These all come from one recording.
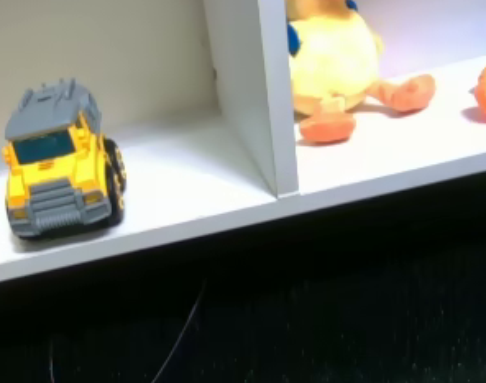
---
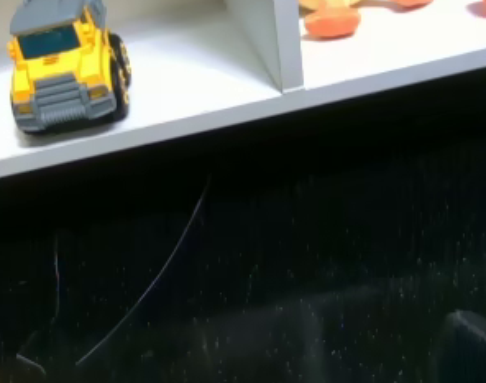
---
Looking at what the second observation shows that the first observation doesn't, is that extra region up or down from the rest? down
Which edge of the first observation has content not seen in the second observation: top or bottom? top
